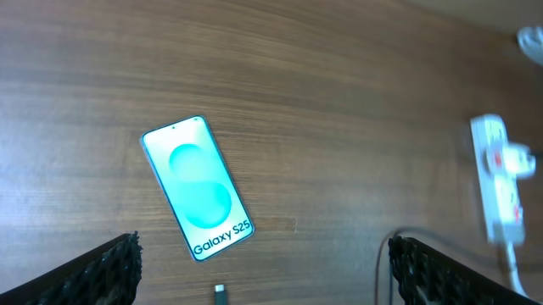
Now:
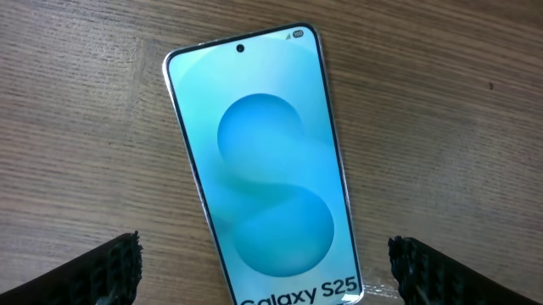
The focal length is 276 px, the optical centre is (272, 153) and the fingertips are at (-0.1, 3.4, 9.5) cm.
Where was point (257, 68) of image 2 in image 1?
[181, 134]
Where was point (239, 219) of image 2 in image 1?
[185, 202]
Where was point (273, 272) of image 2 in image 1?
[206, 226]
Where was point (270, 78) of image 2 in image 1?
[187, 137]
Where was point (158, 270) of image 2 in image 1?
[145, 243]
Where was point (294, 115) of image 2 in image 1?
[201, 150]
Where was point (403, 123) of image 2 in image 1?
[249, 147]
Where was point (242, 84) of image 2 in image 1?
[176, 141]
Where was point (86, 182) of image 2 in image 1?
[102, 201]
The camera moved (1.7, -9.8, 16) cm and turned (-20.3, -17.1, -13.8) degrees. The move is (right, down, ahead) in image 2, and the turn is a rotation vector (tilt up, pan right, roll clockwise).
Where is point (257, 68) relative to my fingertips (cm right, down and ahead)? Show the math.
Match in image 1: (181, 134)
Lens distortion: small
With the camera's turn undone = (181, 134) rotated by (20.3, 17.1, 13.8) degrees = (282, 20)
Shift in y = 20 − 68 = -48 px
Pixels from centre = 20 − 153 = -133 px
Depth = (focal length × move down − pixels from centre × move ahead) ÷ shift = (276 × (-9.8) − (-133) × 16) ÷ (-48) = (-2704.8 − (-2128)) ÷ (-48) = -576.8 ÷ (-48) = 12.0 cm
Right of the camera = (x − centre x) × depth ÷ focal length = (257 − 272) × 12.0 ÷ 276 = -0.7 cm
Down from the camera = (y − centre y) × depth ÷ focal length = (68 − 153) × 12.0 ÷ 276 = -3.7 cm
From the fingertips = (right, down, depth) − fingertips = (-0.7, -3.7, 12.0) − (-0.1, 3.4, 9.5) = (-0.6, -7.1, 2.5) cm
If I closed now, would that point be between the fingertips? no
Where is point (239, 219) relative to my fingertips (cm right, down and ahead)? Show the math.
Match in image 1: (185, 202)
Lens distortion: small
With the camera's turn undone = (185, 202) rotated by (20.3, 17.1, 13.8) degrees = (273, 92)
Shift in y = 92 − 219 = -127 px
Pixels from centre = 92 − 153 = -61 px
Depth = (focal length × move down − pixels from centre × move ahead) ÷ shift = (276 × (-9.8) − (-61) × 16) ÷ (-127) = (-2704.8 − (-976)) ÷ (-127) = -1728.8 ÷ (-127) = 13.6 cm
Right of the camera = (x − centre x) × depth ÷ focal length = (239 − 272) × 13.6 ÷ 276 = -1.6 cm
Down from the camera = (y − centre y) × depth ÷ focal length = (219 − 153) × 13.6 ÷ 276 = 3.3 cm
From the fingertips = (right, down, depth) − fingertips = (-1.6, 3.3, 13.6) − (-0.1, 3.4, 9.5) = (-1.5, -0.1, 4.1) cm
If I closed now, would that point be between the fingertips? no
